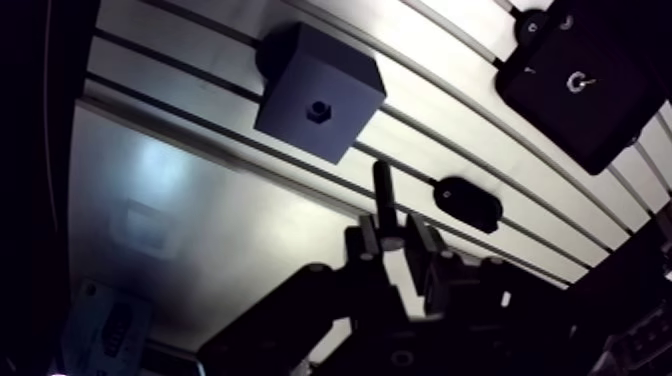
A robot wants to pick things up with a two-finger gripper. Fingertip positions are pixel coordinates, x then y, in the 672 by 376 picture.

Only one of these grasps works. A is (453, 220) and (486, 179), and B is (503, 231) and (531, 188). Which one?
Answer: A

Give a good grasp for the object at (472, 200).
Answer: [[469, 228], [490, 178]]

